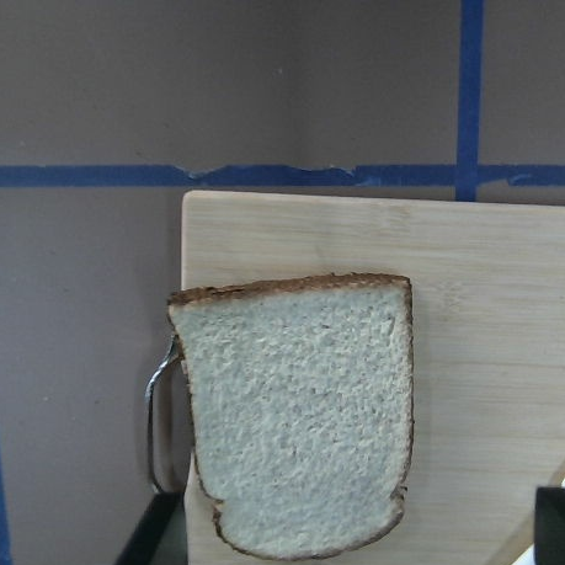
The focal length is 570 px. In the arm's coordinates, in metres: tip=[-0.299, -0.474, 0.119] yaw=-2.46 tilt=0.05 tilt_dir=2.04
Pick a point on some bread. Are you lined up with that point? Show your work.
Bread: pixel (299, 363)
Going straight down, the gripper lands at: (344, 404)
Offset right in the picture ~ -0.019 m
Offset up in the picture ~ 0.018 m
Picture right, in the arm's axes = (cos(yaw), sin(yaw)) = (cos(-2.46), sin(-2.46)) = (-0.777, -0.630)
Picture up, in the arm's axes = (-sin(yaw), cos(yaw)) = (0.630, -0.777)
Move = offset right * picture right + offset up * picture up = -0.019 * (-0.777, -0.630) + 0.018 * (0.630, -0.777) = (0.026, -0.002) m
Goal = tip + move = (-0.299, -0.474) + (0.026, -0.002) = (-0.273, -0.476) m
Distance to move = sqrt(0.026**2 + (-0.002)**2) = 0.026 m
Lined up (within 0.02 m)? 0.026 >= 0.02, so no
